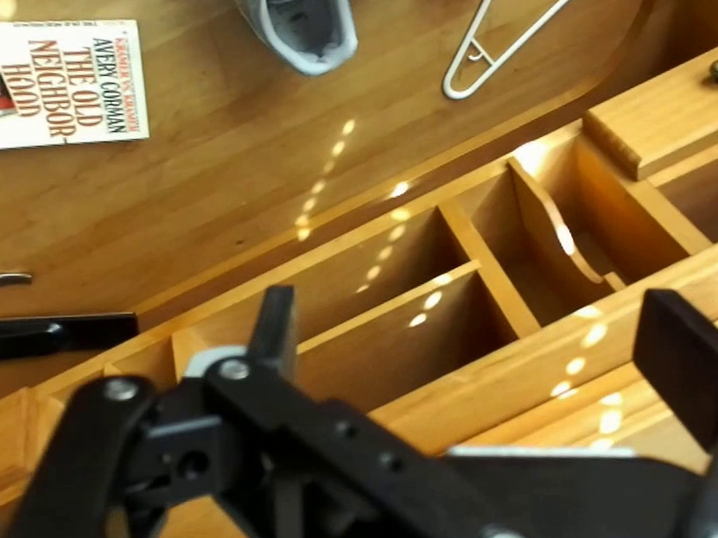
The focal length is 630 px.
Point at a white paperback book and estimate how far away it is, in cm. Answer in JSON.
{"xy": [22, 82], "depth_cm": 53.4}
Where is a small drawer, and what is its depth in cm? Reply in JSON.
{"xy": [679, 112], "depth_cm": 52.9}
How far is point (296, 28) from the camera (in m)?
0.520
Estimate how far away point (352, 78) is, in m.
0.654
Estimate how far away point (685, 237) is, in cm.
48.7
